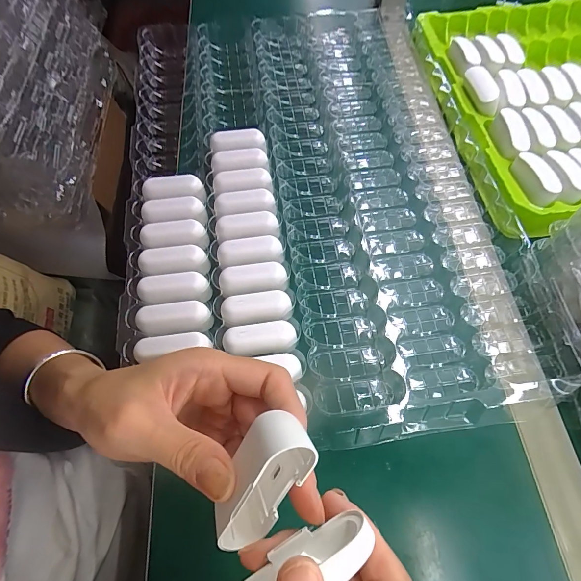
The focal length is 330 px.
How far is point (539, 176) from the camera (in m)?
0.346
